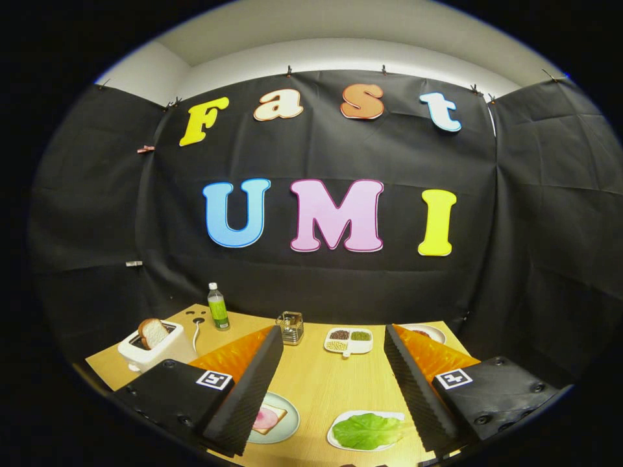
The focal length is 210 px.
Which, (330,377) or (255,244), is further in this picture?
(255,244)

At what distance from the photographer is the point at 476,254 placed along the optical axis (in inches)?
29.00

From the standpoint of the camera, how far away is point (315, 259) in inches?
32.88

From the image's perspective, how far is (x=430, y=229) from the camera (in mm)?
763

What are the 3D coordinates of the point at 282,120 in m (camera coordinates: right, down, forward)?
(-0.145, -0.574, 0.817)

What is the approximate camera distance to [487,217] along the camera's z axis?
0.71 m

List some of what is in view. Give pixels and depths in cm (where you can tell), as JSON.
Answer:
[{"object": "black cloth wall", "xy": [332, 278], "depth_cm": 82.9}, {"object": "table", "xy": [320, 389], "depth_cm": 39.2}, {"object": "pale round plate", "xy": [289, 423]}, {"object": "green bottle", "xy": [217, 307], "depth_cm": 69.0}, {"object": "white toaster", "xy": [155, 354]}, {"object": "white tray", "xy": [337, 440]}]

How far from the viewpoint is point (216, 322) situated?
68.9 centimetres

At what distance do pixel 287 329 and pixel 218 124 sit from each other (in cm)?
109.3

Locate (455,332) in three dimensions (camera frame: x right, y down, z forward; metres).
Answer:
(0.721, 0.582, 0.789)

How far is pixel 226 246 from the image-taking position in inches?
35.40

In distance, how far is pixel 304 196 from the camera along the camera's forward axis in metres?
0.82

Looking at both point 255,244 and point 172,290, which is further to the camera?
point 172,290

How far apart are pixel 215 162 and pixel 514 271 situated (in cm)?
147.6

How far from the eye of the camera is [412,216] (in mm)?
767

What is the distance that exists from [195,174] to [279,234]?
569mm

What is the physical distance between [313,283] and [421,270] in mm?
449

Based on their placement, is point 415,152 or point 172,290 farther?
point 172,290
